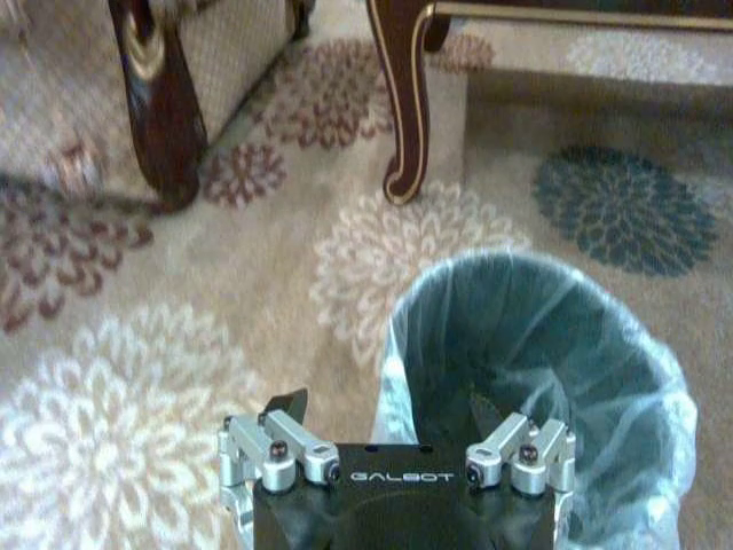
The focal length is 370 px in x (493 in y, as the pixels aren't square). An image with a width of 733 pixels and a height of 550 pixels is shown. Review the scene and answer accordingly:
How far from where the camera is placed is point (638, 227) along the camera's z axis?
791mm

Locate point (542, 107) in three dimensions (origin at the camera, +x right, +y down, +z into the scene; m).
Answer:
(0.503, -0.377, 1.091)

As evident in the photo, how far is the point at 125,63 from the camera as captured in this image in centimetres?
68.2

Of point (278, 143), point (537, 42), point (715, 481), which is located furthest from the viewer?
point (537, 42)

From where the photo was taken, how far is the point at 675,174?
35.05 inches

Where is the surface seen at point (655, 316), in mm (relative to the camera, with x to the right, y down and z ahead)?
(509, 52, 662)

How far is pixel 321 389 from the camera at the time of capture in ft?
1.942

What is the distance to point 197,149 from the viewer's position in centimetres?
85.2

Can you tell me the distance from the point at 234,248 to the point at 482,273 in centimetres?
55.7

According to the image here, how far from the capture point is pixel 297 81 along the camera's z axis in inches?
47.61

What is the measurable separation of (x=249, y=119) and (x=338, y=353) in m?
0.694

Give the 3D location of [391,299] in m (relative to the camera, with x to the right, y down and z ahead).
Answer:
(0.037, 0.030, 0.699)

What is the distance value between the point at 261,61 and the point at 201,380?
0.816 m

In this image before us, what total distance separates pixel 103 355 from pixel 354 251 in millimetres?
466

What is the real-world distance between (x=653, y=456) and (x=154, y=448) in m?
0.601

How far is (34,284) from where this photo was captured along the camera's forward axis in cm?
72.6

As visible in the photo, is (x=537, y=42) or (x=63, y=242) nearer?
(x=63, y=242)

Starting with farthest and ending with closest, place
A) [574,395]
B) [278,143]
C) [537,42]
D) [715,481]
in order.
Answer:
[537,42] → [278,143] → [715,481] → [574,395]

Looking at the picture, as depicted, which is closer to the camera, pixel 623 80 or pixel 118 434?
pixel 118 434

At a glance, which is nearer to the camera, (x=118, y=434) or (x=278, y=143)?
(x=118, y=434)

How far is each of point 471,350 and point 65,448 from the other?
58.9 cm

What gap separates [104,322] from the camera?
0.672m

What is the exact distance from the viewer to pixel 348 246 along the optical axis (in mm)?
776
